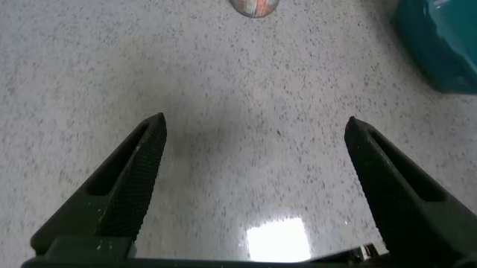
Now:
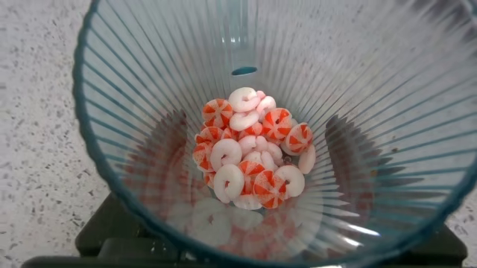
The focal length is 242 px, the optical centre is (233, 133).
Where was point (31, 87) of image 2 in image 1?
out of view
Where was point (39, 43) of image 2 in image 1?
out of view
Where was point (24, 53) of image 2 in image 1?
out of view
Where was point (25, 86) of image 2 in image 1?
out of view
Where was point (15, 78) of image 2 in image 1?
out of view
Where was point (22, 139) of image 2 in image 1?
out of view
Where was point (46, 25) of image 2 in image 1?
out of view
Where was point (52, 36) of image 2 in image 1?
out of view
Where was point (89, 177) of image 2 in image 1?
out of view
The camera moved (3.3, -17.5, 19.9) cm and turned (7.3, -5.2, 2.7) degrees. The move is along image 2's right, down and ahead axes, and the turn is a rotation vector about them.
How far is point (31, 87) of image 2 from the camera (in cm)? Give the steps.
In image 1: out of view, so can't triangulate
Estimated depth ≈ 18.2 cm
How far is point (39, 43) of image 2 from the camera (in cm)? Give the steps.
In image 1: out of view, so can't triangulate
Estimated depth ≈ 19.4 cm
